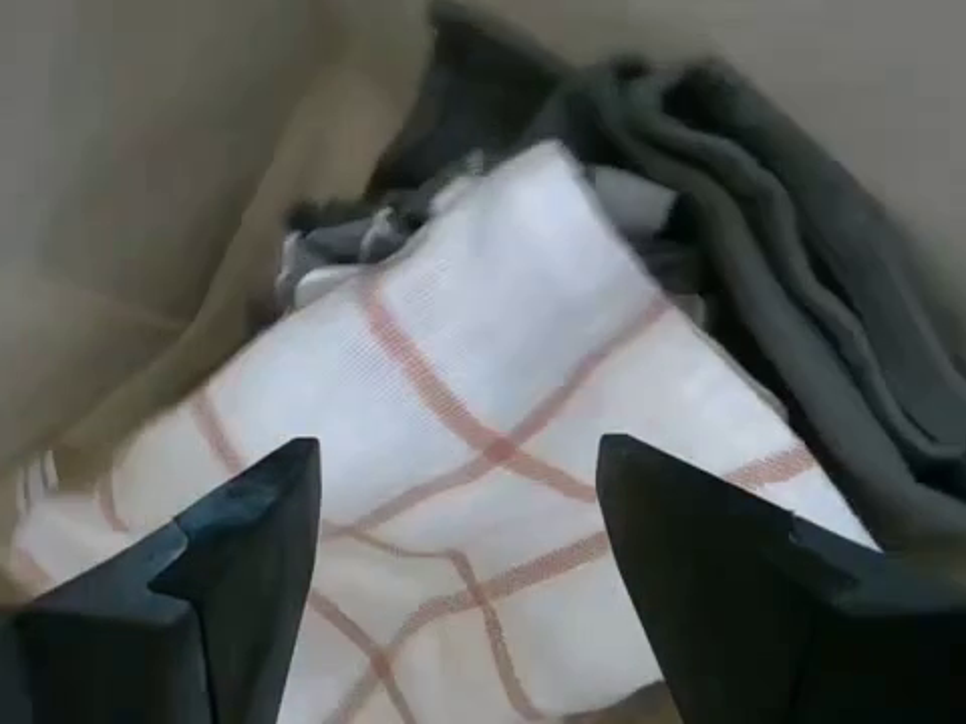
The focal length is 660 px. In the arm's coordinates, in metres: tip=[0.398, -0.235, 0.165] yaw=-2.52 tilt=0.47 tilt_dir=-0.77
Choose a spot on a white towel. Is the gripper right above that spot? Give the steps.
White towel: pixel (508, 348)
Spot straight below the gripper: (461, 456)
Gap right in the image ≈ 0.013 m
Gap up in the image ≈ 0.030 m
Image right, in the arm's axes = (cos(yaw), sin(yaw)) = (cos(-2.52), sin(-2.52)) = (-0.813, -0.582)
Image up, in the arm's axes = (-sin(yaw), cos(yaw)) = (0.582, -0.813)
Move = gap right × image right + gap up × image up = 0.013 × (-0.813, -0.582) + 0.030 × (0.582, -0.813) = (0.007, -0.032) m
Target = tip + move = (0.398, -0.235) + (0.007, -0.032) = (0.405, -0.267) m
Length of the move = √(0.007² + (-0.032)²) = 0.033 m
Lined up (within 0.02 m)? 0.033 ≥ 0.02, so no
